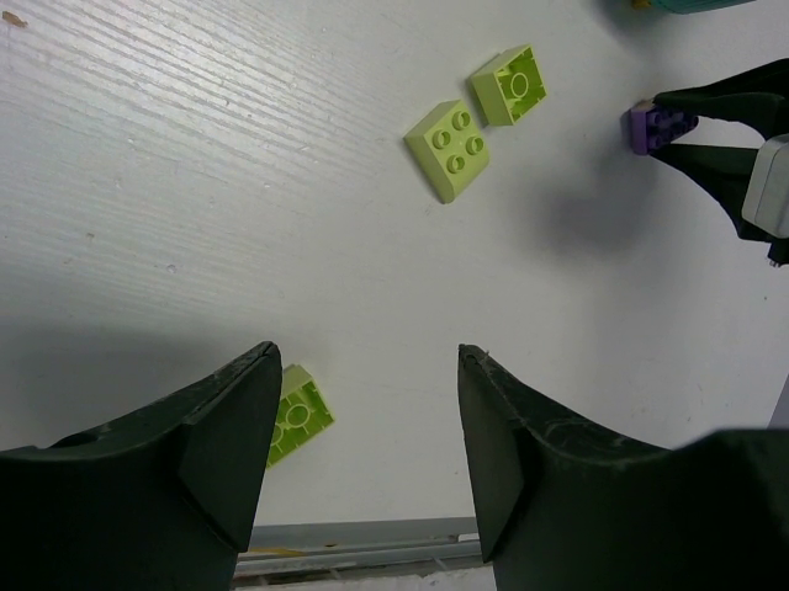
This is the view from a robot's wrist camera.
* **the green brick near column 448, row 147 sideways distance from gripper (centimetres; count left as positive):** -3.7
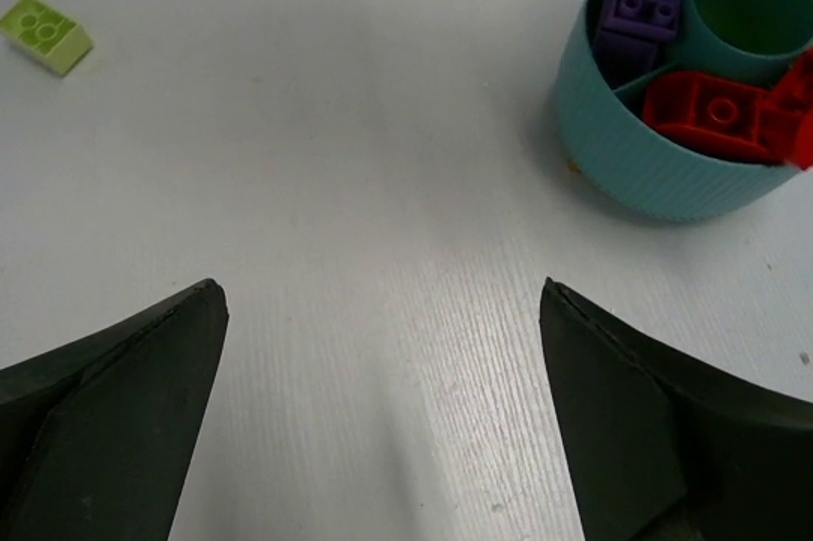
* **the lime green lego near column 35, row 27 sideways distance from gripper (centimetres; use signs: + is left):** 23.9
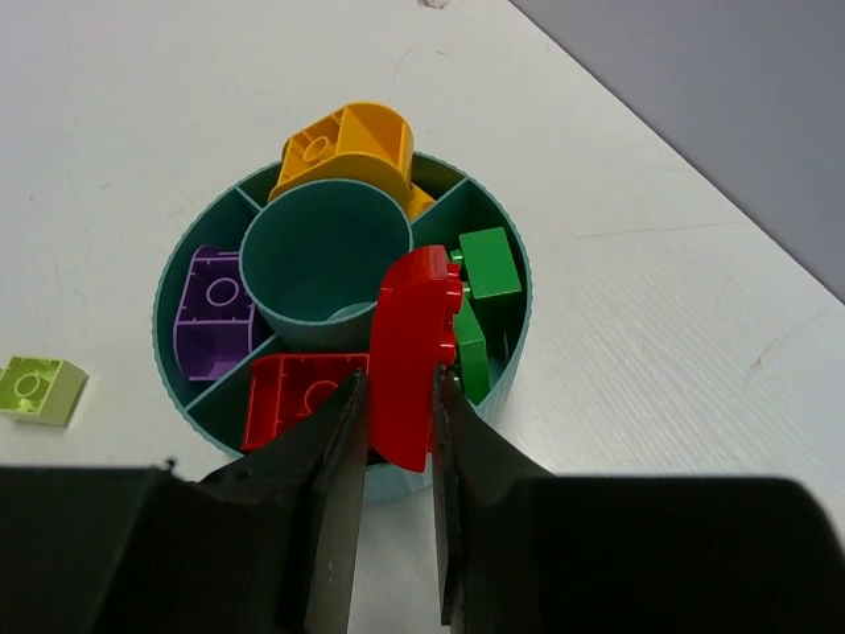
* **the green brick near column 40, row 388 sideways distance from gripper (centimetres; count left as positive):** 19.9
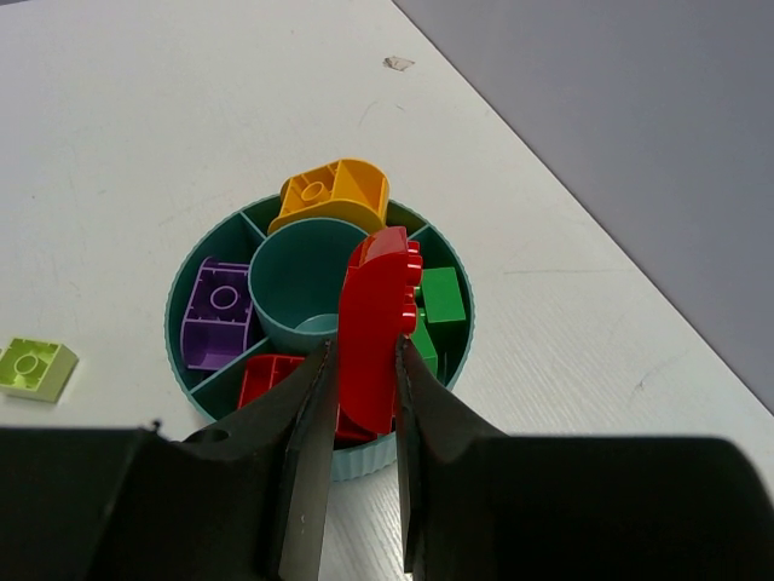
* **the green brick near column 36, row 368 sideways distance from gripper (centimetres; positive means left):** 20.6
